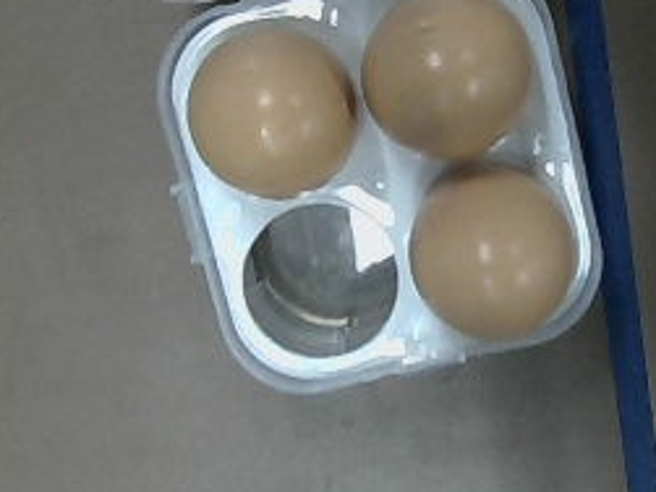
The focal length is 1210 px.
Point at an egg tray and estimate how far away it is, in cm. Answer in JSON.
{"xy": [301, 349], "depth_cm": 32.5}
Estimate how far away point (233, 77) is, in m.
0.28
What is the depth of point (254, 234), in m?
0.31
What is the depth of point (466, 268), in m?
0.29
